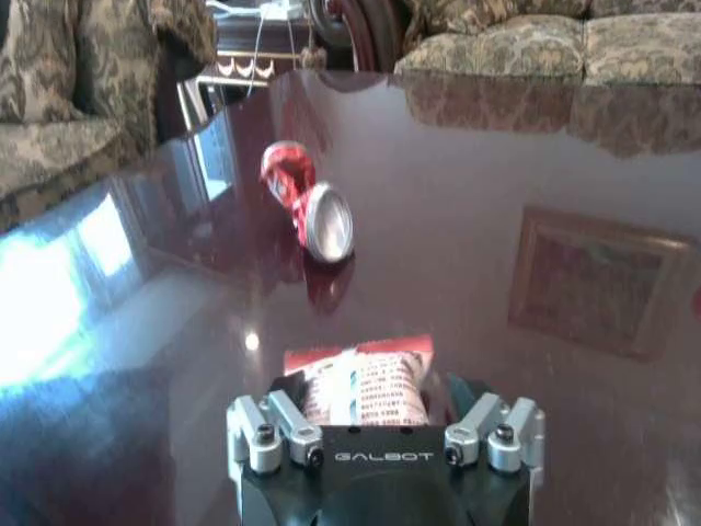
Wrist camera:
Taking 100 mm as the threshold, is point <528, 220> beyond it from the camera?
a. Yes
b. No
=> a
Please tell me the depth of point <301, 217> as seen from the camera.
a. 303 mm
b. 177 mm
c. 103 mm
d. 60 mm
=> a
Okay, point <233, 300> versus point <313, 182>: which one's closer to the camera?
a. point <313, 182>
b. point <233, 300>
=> b
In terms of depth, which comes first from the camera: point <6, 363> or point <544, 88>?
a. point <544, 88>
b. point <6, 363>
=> b
